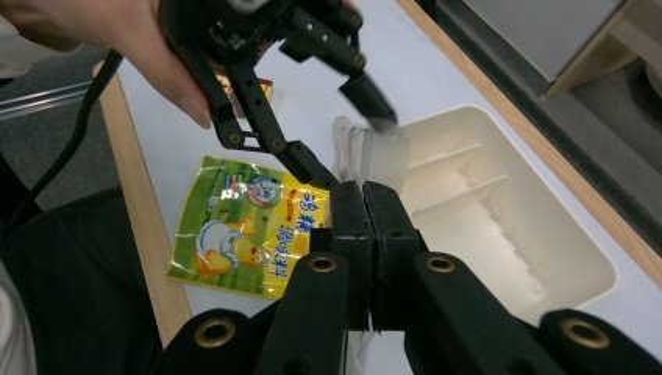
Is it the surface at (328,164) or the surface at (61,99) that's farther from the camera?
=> The surface at (61,99).
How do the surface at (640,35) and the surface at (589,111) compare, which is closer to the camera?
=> The surface at (640,35).
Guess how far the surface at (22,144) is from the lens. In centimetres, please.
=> 113 centimetres.
